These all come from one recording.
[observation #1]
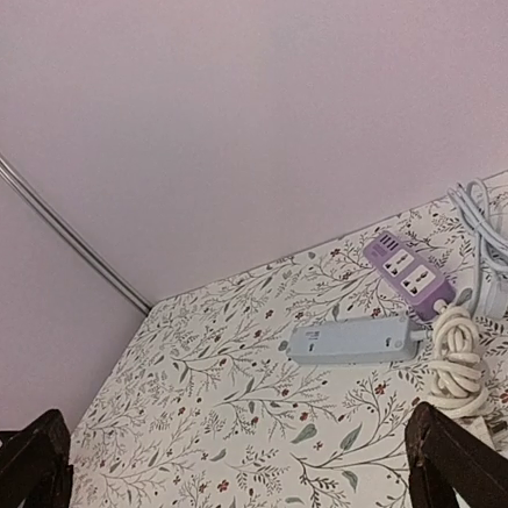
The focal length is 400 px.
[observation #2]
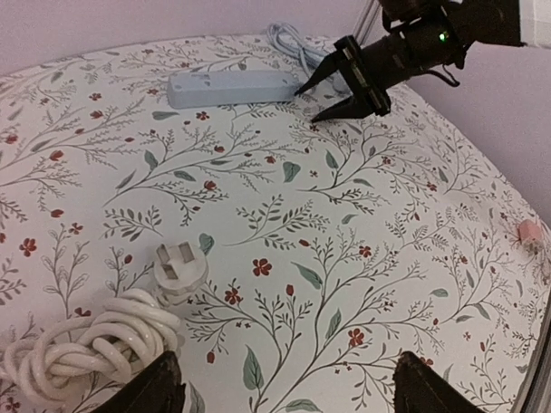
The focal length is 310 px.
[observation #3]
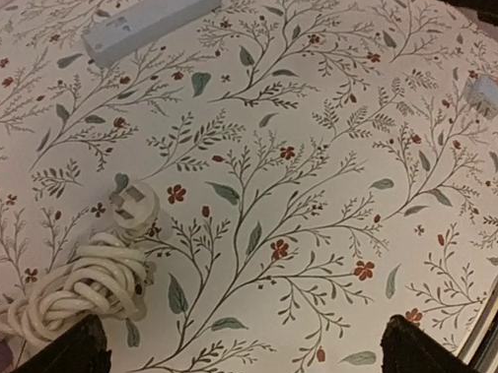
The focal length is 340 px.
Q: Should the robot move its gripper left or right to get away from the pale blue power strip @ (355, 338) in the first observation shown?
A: left
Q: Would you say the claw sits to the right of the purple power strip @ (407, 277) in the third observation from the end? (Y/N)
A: N
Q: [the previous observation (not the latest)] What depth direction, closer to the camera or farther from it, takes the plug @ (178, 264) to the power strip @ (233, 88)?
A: farther
